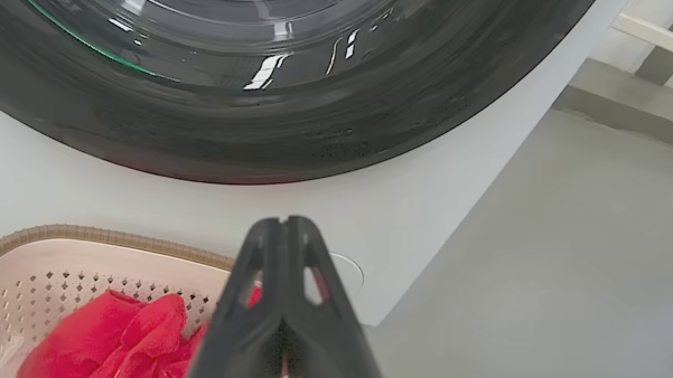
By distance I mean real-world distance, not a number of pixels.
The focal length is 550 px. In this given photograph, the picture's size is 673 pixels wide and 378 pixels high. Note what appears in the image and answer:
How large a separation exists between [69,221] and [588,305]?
31.91 inches

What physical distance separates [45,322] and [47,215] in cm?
9.7

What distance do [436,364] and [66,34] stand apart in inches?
22.27

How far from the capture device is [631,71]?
1509 millimetres

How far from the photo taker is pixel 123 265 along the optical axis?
1.591 feet

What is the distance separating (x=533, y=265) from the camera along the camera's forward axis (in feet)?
3.070

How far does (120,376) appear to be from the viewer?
1.422 ft

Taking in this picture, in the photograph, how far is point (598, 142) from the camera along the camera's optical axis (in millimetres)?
1385

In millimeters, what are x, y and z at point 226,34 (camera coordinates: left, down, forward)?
(83, -118, 408)

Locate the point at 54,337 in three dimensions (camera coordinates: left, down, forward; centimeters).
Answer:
(25.7, 13.6, 48.1)

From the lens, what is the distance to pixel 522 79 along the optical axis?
42.7 centimetres

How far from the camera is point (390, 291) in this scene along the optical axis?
1.934 feet

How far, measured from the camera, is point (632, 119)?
141.6 centimetres

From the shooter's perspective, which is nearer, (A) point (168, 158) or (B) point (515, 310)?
(A) point (168, 158)

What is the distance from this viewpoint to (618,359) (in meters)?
0.868

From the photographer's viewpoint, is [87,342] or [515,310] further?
[515,310]

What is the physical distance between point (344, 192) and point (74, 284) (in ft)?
0.842

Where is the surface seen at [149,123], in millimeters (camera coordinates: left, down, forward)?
(144, -50, 411)

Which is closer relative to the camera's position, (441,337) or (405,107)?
(405,107)

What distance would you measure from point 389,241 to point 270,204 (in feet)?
0.401

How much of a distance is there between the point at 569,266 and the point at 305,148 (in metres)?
0.716
